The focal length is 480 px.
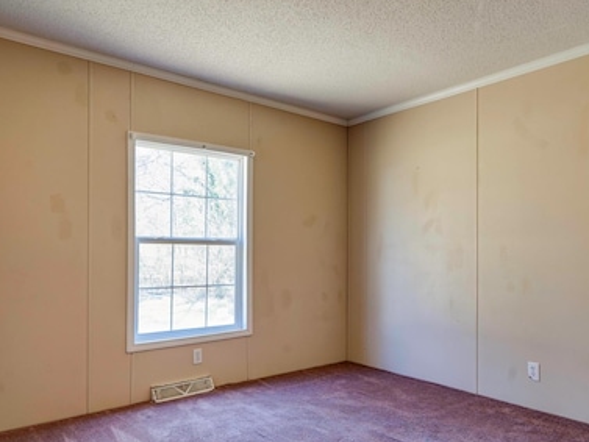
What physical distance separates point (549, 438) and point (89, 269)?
3.44m

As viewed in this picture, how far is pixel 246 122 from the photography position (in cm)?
463

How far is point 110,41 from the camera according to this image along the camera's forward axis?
11.8 ft

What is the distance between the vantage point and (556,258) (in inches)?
132

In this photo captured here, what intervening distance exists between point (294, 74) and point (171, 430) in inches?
113

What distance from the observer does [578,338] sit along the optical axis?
3176 millimetres

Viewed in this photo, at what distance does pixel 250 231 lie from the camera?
4548 mm

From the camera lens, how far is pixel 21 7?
317 cm

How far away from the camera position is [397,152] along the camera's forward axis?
187 inches

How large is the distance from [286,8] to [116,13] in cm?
104

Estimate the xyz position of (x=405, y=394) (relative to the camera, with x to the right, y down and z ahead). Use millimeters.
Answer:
(955, 1490, 3932)

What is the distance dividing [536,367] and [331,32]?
2.86 metres

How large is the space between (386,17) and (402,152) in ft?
6.00

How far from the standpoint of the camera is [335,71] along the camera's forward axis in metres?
3.95

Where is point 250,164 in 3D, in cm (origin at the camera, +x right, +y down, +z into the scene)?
(-39, -51, 460)

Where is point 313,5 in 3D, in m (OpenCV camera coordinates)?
(0.13, -1.26, 2.94)

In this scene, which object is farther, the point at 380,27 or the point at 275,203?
the point at 275,203

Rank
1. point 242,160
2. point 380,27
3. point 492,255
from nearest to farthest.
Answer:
point 380,27, point 492,255, point 242,160

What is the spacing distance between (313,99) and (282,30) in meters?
1.43

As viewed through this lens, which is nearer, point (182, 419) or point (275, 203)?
point (182, 419)

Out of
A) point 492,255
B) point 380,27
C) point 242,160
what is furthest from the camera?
point 242,160

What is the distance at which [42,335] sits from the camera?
3511 millimetres
